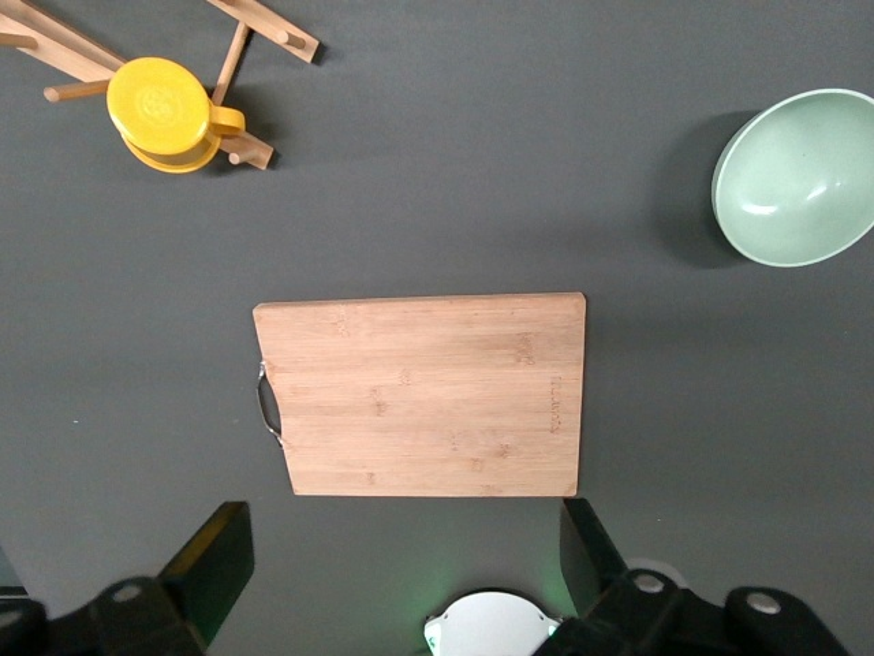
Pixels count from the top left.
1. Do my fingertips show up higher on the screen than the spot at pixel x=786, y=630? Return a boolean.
True
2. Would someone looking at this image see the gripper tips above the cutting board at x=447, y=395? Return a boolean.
False
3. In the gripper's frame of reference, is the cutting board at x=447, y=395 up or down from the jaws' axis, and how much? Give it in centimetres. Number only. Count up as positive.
-3.7
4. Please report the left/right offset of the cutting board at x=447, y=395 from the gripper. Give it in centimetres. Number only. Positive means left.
-1.6
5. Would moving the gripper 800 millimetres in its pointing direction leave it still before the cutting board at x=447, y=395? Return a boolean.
False
